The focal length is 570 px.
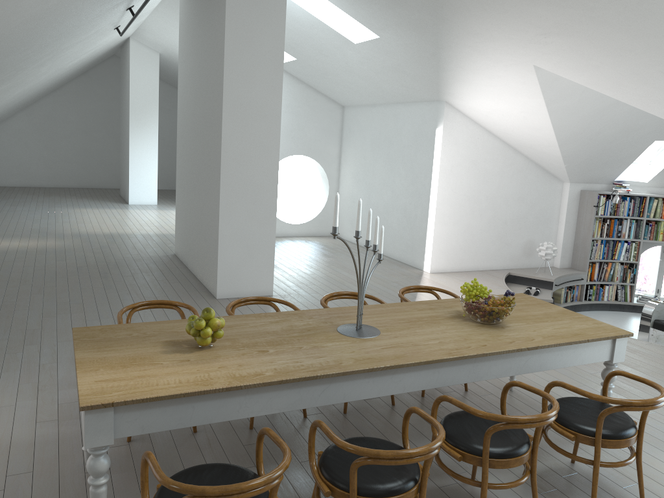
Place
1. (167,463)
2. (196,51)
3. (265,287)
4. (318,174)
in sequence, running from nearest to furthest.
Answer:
(167,463) → (265,287) → (196,51) → (318,174)

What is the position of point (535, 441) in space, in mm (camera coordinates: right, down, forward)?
(1036, 1071, 2928)

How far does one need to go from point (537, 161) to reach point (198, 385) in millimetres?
8012

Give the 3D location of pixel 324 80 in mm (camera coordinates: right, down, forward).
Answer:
(-133, -2705, 10250)

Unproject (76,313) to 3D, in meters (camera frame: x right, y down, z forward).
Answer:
(-2.64, 0.85, 5.95)

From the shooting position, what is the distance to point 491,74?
22.5 feet

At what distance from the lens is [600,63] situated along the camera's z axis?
218 inches

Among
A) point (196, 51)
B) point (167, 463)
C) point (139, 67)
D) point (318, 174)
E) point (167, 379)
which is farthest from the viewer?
point (318, 174)

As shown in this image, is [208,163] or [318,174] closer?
[208,163]

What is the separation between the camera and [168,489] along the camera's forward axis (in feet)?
7.63

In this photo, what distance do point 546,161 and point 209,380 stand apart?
309 inches

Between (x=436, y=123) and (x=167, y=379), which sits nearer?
(x=167, y=379)

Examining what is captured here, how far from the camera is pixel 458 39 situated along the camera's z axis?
6.37 m

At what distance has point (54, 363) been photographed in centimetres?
468

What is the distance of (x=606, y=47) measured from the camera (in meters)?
5.21

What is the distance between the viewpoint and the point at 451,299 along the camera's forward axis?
4.35 metres

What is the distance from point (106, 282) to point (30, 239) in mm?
3240

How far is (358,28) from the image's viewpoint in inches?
306

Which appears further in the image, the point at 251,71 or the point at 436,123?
the point at 436,123

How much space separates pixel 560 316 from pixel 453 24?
3.45m

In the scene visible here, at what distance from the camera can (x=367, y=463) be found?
2294mm

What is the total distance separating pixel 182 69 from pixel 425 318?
6.14 m

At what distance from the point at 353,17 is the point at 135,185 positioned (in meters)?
9.43
